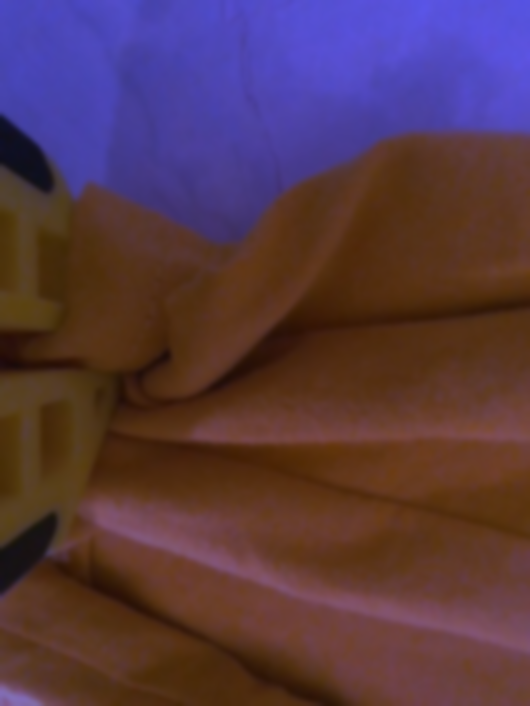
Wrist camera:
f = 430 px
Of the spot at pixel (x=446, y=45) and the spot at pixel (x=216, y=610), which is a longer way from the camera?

the spot at pixel (x=216, y=610)

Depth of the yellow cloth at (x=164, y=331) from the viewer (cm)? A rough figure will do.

roughly 7 centimetres

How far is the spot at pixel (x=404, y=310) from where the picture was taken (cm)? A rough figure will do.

roughly 6 centimetres

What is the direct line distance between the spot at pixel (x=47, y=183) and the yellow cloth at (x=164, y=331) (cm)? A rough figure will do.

roughly 3 centimetres

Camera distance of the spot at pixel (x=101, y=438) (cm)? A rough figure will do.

roughly 8 centimetres

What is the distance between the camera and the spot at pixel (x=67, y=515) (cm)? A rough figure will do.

roughly 7 centimetres

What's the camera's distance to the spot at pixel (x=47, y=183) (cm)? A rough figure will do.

roughly 6 centimetres

